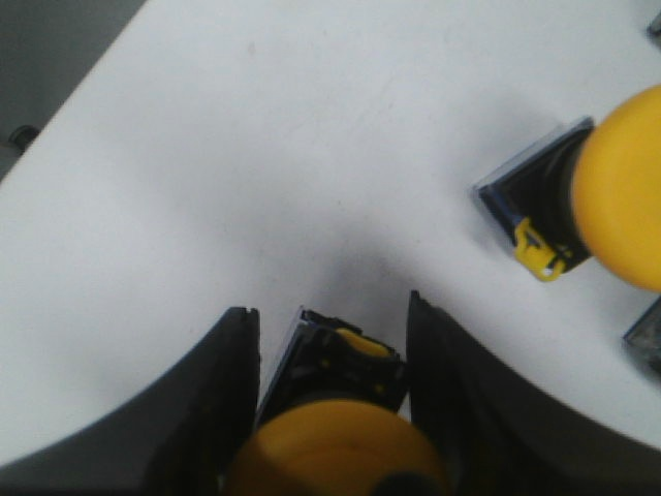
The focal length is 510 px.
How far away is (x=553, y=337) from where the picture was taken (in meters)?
0.167

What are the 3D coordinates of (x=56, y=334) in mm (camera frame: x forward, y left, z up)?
(173, 93, -37)

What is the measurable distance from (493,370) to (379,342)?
0.073 meters

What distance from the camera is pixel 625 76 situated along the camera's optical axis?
16.1cm

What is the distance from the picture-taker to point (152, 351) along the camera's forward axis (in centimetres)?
17.2

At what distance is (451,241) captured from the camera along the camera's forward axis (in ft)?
0.547

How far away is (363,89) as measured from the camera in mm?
165

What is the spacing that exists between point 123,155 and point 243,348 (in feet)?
0.310

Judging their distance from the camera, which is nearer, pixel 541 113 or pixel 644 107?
pixel 644 107

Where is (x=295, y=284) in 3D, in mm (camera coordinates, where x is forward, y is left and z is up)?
(170, 12, -20)

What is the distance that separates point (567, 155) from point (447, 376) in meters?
0.059

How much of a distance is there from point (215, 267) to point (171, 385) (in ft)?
0.291

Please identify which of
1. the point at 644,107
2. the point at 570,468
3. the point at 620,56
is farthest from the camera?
the point at 620,56

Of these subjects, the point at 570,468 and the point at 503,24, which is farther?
the point at 503,24

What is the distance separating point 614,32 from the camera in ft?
0.526

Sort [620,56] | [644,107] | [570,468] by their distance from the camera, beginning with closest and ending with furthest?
[570,468] → [644,107] → [620,56]

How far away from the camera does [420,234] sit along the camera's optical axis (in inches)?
6.57

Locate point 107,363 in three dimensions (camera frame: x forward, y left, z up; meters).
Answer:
(0.173, 0.076, -0.047)

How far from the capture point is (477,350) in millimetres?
100

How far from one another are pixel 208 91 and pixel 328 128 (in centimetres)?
4.2

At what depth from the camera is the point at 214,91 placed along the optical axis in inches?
6.59

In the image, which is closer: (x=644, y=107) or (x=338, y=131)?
(x=644, y=107)

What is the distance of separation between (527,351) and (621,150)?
95 mm
